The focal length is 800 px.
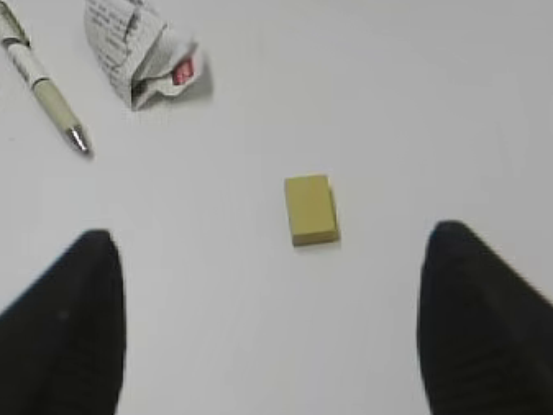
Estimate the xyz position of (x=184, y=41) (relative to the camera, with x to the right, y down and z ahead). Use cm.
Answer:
(-5.0, -9.0, 43.1)

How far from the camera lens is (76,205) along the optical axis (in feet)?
1.31

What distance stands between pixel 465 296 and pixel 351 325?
0.873ft

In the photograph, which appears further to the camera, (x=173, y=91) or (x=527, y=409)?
(x=173, y=91)

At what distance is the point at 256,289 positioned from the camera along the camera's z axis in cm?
37.2

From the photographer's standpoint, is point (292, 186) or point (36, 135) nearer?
point (292, 186)

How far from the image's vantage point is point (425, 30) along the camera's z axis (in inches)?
17.91

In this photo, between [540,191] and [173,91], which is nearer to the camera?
[540,191]

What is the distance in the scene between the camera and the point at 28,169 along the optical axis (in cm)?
41.1

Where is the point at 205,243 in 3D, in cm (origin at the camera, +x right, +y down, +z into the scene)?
(-3.3, 1.7, 38.5)

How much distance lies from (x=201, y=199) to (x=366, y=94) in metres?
0.11

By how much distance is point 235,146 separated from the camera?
0.41 metres

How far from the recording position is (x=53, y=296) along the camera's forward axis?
0.319 ft

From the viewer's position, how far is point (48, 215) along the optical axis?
396mm

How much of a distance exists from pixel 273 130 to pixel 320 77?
0.04 metres

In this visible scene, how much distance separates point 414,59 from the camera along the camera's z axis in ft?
1.45

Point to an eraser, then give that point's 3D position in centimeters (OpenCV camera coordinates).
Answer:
[310,209], at (1.6, 0.1, 38.2)

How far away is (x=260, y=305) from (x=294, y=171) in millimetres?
74
